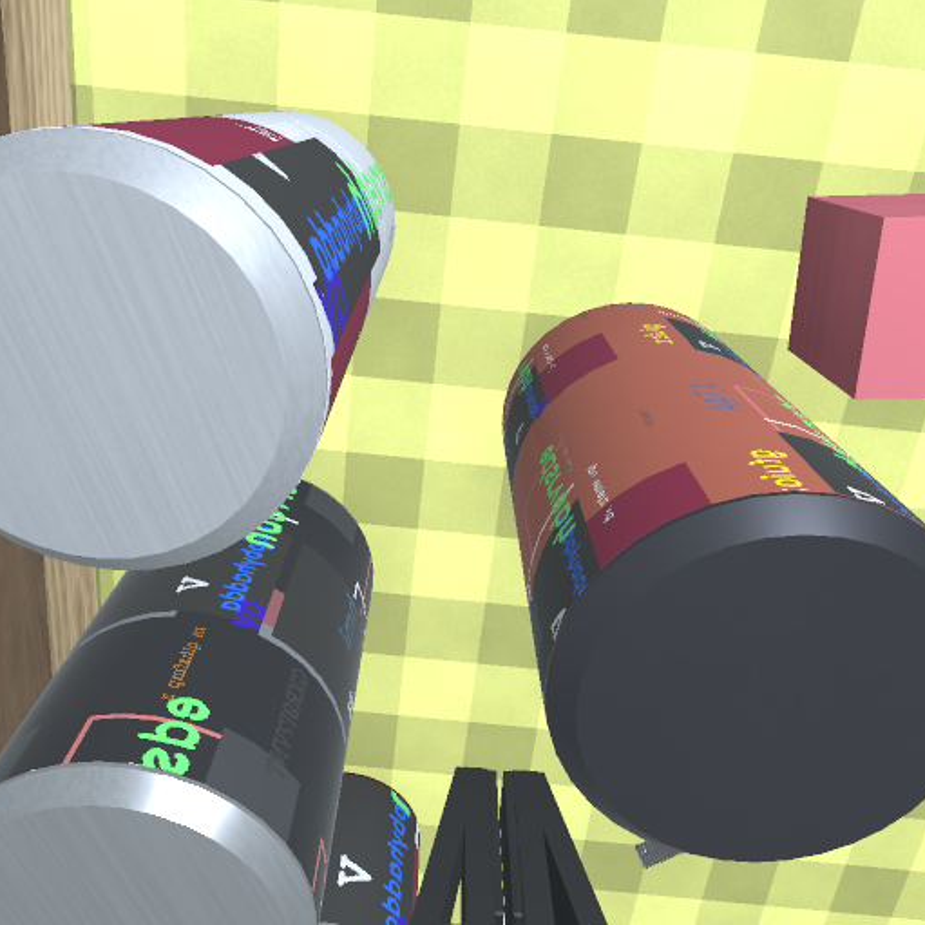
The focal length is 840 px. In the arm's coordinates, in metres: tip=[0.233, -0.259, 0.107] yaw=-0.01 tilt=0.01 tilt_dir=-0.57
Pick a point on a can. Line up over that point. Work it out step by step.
Can: at (715, 596)
Where the gripper would land: (473, 435)
Offset right in the picture ≈ 0.029 m
Offset up in the picture ≈ 0.026 m (as if seen from straight overhead; perspective puts the point's pixel below the landing spot)
Picture right, in the arm's axes = (cos(yaw), sin(yaw)) = (cos(-0.01), sin(-0.01)) = (1.000, -0.010)
Picture up, in the arm's axes = (-sin(yaw), cos(yaw)) = (0.010, 1.000)
Move = offset right · picture right + offset up · picture up = 0.029 · (1.000, -0.010) + 0.026 · (0.010, 1.000) = (0.029, 0.026) m
Goal = tip + move = (0.233, -0.259) + (0.029, 0.026) = (0.262, -0.233) m
Length of the move = √(0.029² + 0.026²) = 0.039 m
Lined up before the move (within 0.02 m)? 0.039 ≥ 0.02, so no
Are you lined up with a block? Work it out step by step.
Block: at (867, 294)
Where the gripper would land: (473, 435)
Offset right in the picture ≈ 0.081 m
Offset up in the picture ≈ 0.053 m
Picture right, in the arm's axes = (cos(yaw), sin(yaw)) = (cos(-0.01), sin(-0.01)) = (1.000, -0.010)
Picture up, in the arm's axes = (-sin(yaw), cos(yaw)) = (0.010, 1.000)
Move = offset right · picture right + offset up · picture up = 0.081 · (1.000, -0.010) + 0.053 · (0.010, 1.000) = (0.082, 0.052) m
Goal = tip + move = (0.233, -0.259) + (0.082, 0.052) = (0.315, -0.207) m
Length of the move = √(0.082² + 0.052²) = 0.097 m
Lined up (within 0.02 m)? 0.097 ≥ 0.02, so no
